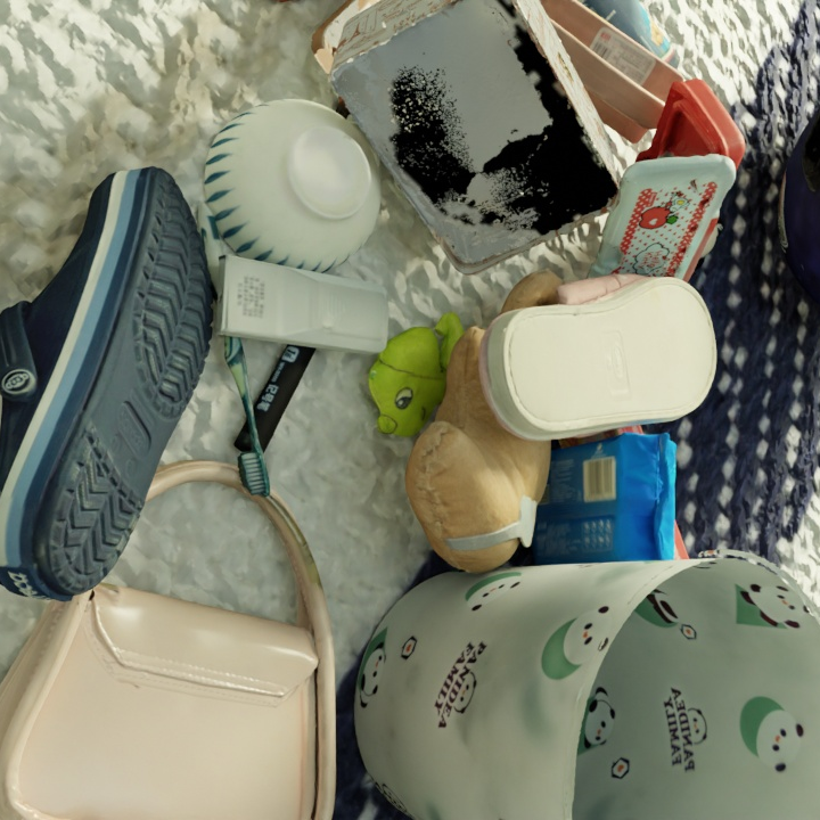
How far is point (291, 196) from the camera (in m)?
0.646
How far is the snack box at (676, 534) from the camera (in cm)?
82.3
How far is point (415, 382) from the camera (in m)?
0.730
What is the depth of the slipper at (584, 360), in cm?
73.0
